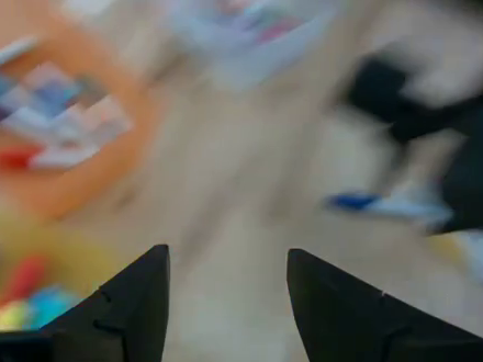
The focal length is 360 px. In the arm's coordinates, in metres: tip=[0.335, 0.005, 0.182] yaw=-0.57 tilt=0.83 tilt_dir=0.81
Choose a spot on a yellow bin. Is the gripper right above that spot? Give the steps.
Yellow bin: at (0, 302)
Spot straight below the gripper: (171, 328)
Offset right in the image ≈ -0.114 m
Offset up in the image ≈ 0.013 m
Image right, in the arm's axes = (cos(yaw), sin(yaw)) = (cos(-0.57), sin(-0.57)) = (0.842, -0.540)
Image up, in the arm's axes = (-sin(yaw), cos(yaw)) = (0.540, 0.842)
Move = offset right × image right + offset up × image up = -0.114 × (0.842, -0.540) + 0.013 × (0.540, 0.842) = (-0.089, 0.073) m
Target = tip + move = (0.335, 0.005) + (-0.089, 0.073) = (0.246, 0.078) m
Distance to move = √((-0.089)² + 0.073²) = 0.115 m
Lined up (within 0.02 m)? 0.115 ≥ 0.02, so no
